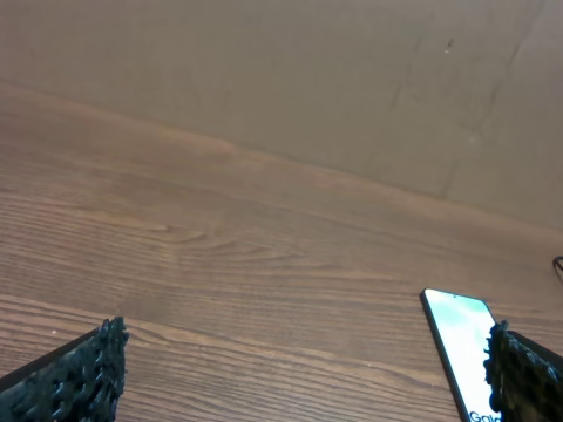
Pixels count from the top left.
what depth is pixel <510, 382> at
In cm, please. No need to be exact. The range from the camera to pixel <510, 382> is 8 cm.
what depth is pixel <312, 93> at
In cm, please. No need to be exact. The range from the camera to pixel <312, 93> is 58 cm.
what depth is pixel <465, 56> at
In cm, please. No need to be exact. The range from the camera to pixel <465, 56> is 54 cm.
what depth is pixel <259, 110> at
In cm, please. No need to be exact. The range from the camera to pixel <259, 110> is 59 cm.
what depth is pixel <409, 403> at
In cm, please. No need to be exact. The range from the camera to pixel <409, 403> is 28 cm.
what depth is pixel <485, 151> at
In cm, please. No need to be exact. The range from the camera to pixel <485, 151> is 60 cm.
